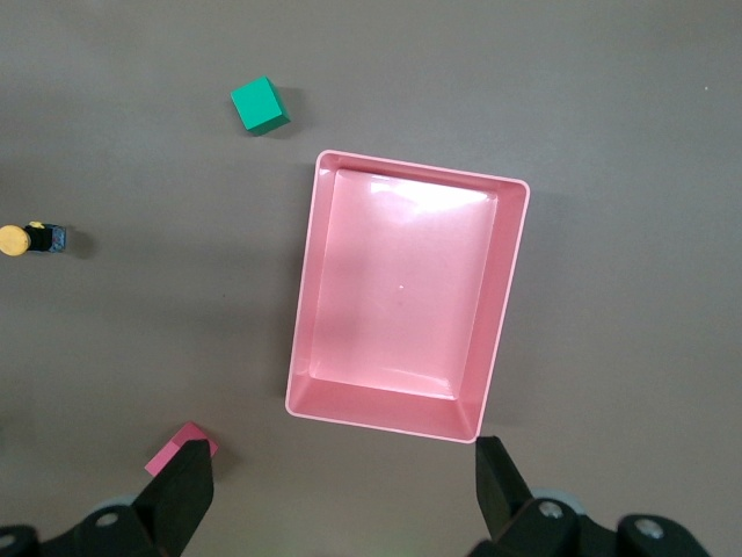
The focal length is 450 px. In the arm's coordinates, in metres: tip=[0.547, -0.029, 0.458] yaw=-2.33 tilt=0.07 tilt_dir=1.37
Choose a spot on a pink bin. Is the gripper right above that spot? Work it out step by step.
Pink bin: at (305, 313)
Where the gripper would land: (382, 272)
Error right in the image ≈ -0.094 m
Error up in the image ≈ -0.043 m
Image right, in the arm's axes = (cos(yaw), sin(yaw)) = (cos(-2.33), sin(-2.33)) = (-0.688, -0.725)
Image up, in the arm's axes = (-sin(yaw), cos(yaw)) = (0.725, -0.688)
Move = error right × image right + error up × image up = -0.094 × (-0.688, -0.725) + (-0.043) × (0.725, -0.688) = (0.033, 0.098) m
Goal = tip + move = (0.547, -0.029) + (0.033, 0.098) = (0.580, 0.069) m
Length of the move = √(0.033² + 0.098²) = 0.103 m
Lined up (within 0.02 m)? 0.103 ≥ 0.02, so no
